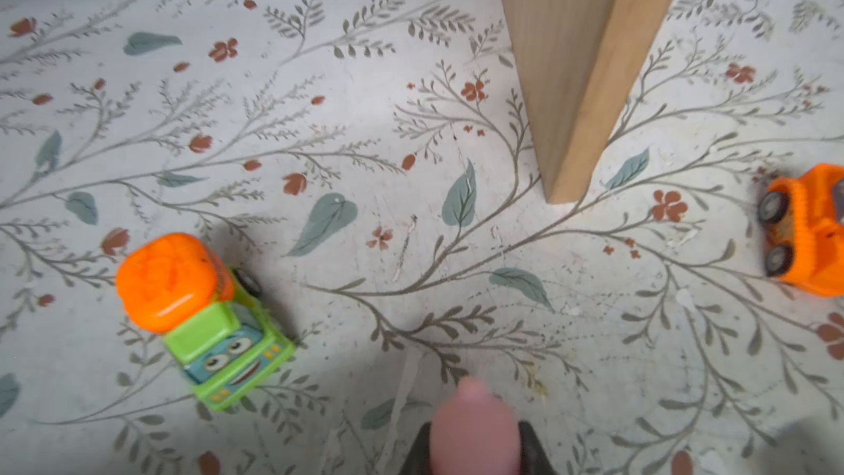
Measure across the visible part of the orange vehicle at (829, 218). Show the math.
Real span ≈ 4.6 cm
Edges: (824, 296), (834, 165)
Apparent span = √((834 - 824)² + (296 - 165)²) = 131 px
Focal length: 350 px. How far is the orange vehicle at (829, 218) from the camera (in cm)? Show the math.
Distance = focal length × real span / apparent span = 350 × 4.6 / 131 = 12.3 cm
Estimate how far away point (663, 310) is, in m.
0.136
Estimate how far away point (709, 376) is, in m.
0.127
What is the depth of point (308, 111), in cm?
17.8
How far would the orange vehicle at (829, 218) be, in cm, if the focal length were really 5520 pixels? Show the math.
Distance = focal length × real span / apparent span = 5520 × 4.6 / 131 = 193.8 cm
